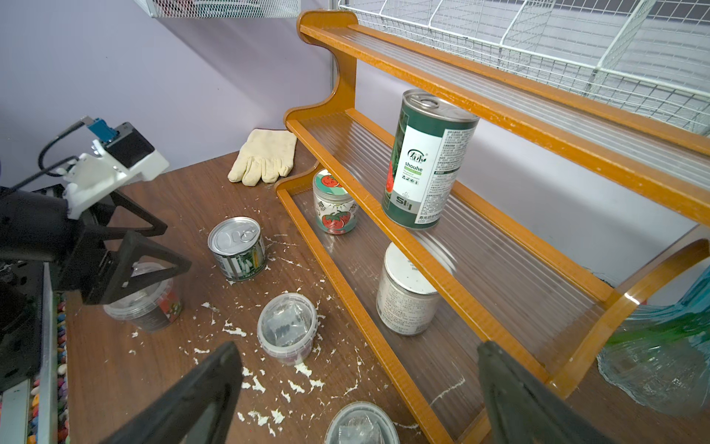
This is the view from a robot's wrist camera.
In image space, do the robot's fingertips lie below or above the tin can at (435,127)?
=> Below.
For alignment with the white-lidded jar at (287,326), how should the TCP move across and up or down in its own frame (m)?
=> Left by 0.085 m, then down by 0.155 m.
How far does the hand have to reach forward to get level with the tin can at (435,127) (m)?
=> 0.158 m.
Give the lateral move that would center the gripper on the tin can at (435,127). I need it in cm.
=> Right by 6.4 cm.
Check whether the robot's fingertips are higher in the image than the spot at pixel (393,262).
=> No.
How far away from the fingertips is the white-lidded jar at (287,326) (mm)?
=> 231 mm.
